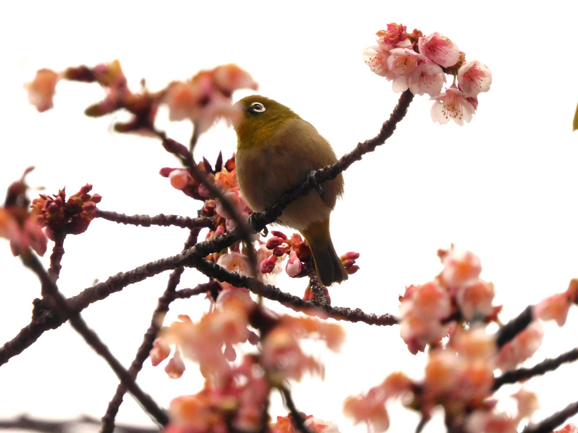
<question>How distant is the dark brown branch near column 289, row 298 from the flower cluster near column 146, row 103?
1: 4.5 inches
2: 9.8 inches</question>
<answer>2</answer>
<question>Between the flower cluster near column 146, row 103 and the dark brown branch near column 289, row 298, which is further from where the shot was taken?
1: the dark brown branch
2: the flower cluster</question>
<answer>1</answer>
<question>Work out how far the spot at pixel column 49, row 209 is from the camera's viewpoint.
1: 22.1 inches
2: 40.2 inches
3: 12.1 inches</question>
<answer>1</answer>
